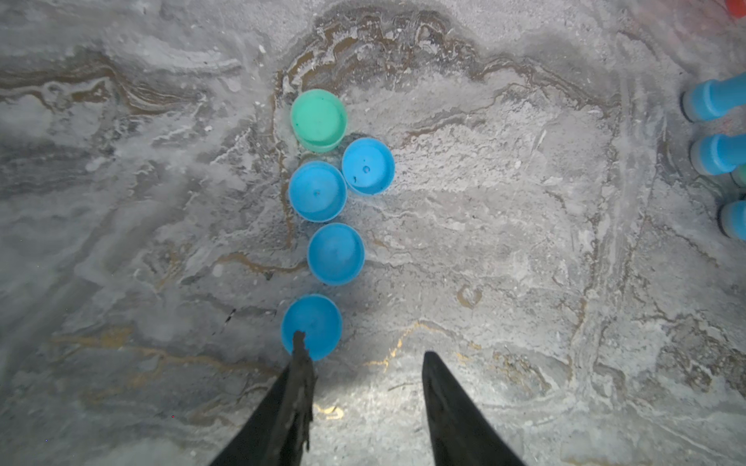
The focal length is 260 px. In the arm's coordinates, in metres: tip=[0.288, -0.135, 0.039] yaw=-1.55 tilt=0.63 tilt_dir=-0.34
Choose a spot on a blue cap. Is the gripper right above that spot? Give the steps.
Blue cap: pixel (312, 316)
Where the gripper would land: (352, 340)
Gap right in the picture ≈ -0.019 m
Gap up in the picture ≈ 0.013 m
Picture right, in the arm's axes = (cos(yaw), sin(yaw)) = (cos(-1.55), sin(-1.55)) = (0.021, -1.000)
Picture up, in the arm's axes = (-sin(yaw), cos(yaw)) = (1.000, 0.021)
Move = gap right * picture right + gap up * picture up = -0.019 * (0.021, -1.000) + 0.013 * (1.000, 0.021) = (0.013, 0.019) m
Target = tip + move = (0.288, -0.135) + (0.013, 0.019) = (0.301, -0.116) m
Distance to move = sqrt(0.013^2 + 0.019^2) = 0.023 m
Lined up (within 0.02 m)? 0.023 >= 0.02, so no
